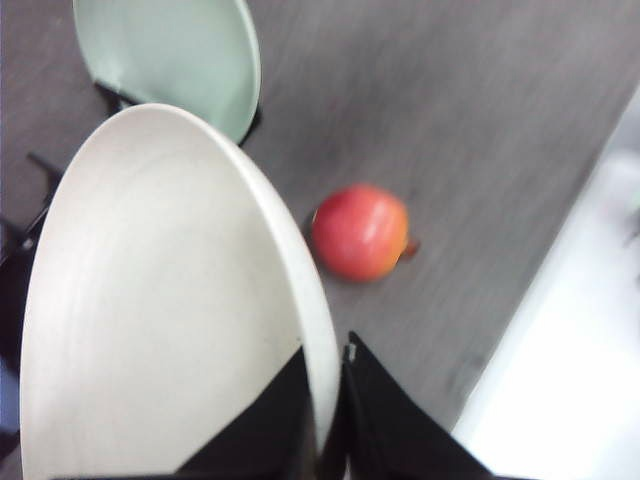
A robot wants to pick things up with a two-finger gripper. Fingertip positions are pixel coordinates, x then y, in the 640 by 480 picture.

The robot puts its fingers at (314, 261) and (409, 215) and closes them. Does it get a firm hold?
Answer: Yes

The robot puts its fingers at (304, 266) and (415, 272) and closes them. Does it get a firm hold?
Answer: No

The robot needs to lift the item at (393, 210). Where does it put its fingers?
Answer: [[305, 235], [413, 234]]

